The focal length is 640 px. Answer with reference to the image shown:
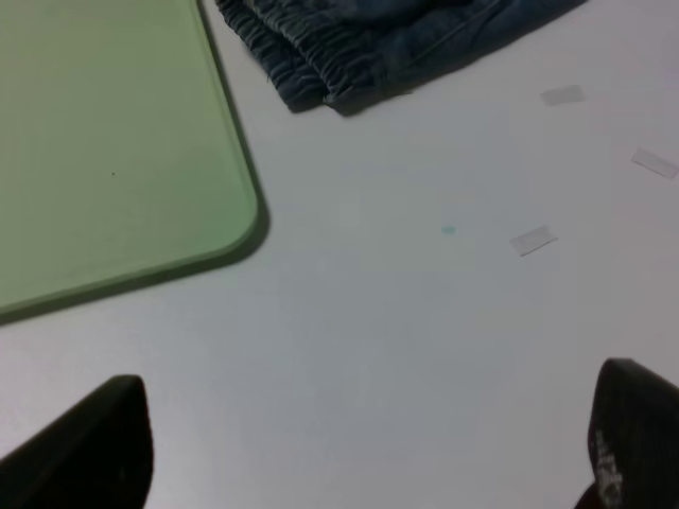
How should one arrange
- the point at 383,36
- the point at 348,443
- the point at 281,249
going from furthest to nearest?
the point at 383,36 > the point at 281,249 > the point at 348,443

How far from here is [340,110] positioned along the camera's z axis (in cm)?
44.8

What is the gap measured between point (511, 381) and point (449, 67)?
0.234 metres

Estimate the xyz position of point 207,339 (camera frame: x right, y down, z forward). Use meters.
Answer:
(-0.074, 0.049, 0.364)

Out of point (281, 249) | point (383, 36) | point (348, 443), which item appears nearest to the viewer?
point (348, 443)

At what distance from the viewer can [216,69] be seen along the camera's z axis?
470 mm

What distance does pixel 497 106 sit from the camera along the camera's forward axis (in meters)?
0.452

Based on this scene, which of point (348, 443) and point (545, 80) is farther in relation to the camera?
point (545, 80)

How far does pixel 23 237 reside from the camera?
0.396m

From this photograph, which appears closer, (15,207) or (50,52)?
(15,207)

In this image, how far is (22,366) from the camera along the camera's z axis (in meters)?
0.356

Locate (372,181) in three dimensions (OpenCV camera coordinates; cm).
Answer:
(2.2, -4.6, 41.8)

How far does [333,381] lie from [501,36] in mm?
290

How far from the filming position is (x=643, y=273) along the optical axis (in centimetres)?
38.5

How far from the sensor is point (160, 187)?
416 mm

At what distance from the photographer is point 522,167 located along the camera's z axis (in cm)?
42.4

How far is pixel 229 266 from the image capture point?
1.273 feet

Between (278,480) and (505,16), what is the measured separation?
361 mm

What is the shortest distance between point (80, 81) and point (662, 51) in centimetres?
42.3

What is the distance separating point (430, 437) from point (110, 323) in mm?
188

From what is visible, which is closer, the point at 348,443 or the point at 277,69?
the point at 348,443

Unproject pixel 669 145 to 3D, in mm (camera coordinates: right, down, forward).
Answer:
(221, -71, 434)

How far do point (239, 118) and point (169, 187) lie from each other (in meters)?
0.072
